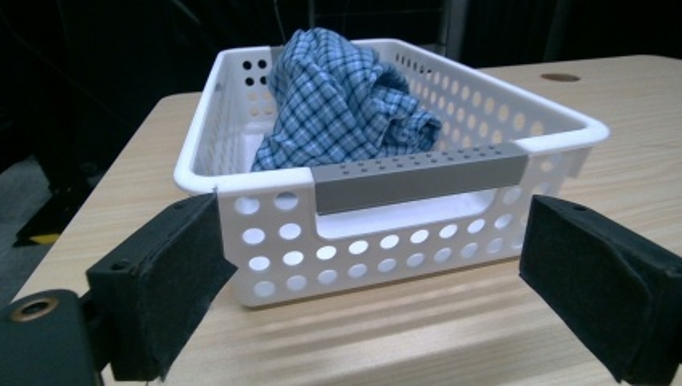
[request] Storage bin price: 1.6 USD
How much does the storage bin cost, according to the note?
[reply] The storage bin costs 1.6 USD.
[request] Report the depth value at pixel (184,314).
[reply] About 76 mm from the camera.
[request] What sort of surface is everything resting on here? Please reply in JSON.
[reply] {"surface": "table", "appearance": "light wood grain"}
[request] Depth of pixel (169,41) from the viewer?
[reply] I'd estimate 1349 mm.
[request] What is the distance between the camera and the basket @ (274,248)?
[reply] Looks like 139 mm.
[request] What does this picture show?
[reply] It shows a white plastic basket with round holes and a grey handle, holding a crumpled blue checked cloth, on a light wood-look table with black gripper fingers on either side.
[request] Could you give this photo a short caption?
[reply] A checked cloth lies crumpled in a white plastic basket between two dark gripper fingers.
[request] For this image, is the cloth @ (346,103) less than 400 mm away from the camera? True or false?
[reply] True
